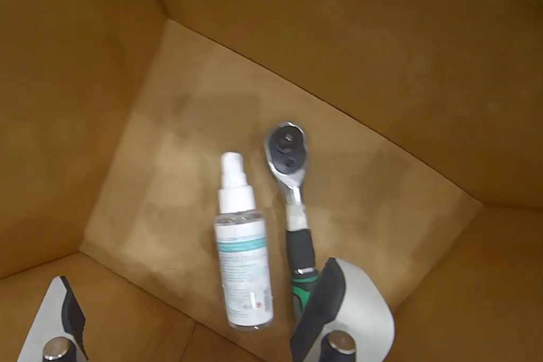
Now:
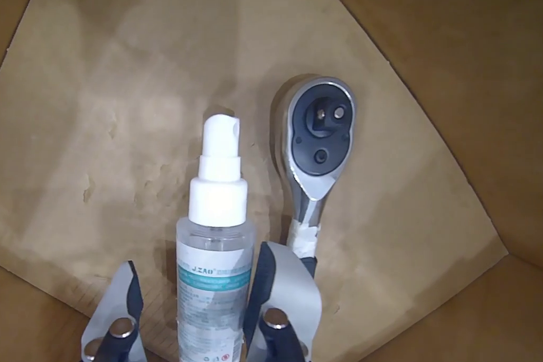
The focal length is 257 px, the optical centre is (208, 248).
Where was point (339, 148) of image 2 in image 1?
[300, 156]
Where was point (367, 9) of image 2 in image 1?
[296, 81]
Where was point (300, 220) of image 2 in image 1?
[289, 203]
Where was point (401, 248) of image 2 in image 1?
[380, 216]
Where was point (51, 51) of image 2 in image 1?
[139, 141]
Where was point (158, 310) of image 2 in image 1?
[212, 292]
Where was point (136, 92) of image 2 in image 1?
[184, 152]
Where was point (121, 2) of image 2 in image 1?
[171, 111]
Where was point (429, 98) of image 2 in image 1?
[352, 114]
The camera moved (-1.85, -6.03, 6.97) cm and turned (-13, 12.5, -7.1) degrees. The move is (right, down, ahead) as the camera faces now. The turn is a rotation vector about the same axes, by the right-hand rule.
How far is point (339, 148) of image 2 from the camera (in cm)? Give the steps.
Match in image 1: (300, 156)
Lens distortion: small
Without the rotation = (300, 156) rotated by (13, -12.5, 7.1) degrees = (261, 101)
Disparity in x = 261 - 339 = -78 px
Pixels from centre = 261 - 208 = 53 px
Depth = (focal length · move right - pixels from centre · move ahead) / disparity = (257 · (-1.85) - 53 · 6.97) / (-78) = (-475.45 - 369.41) / (-78) = -844.86 / (-78) = 10.8 cm
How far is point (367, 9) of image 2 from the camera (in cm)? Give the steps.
Match in image 1: (296, 81)
Lens distortion: too large to triangulate
Estimated depth ≈ 9.1 cm
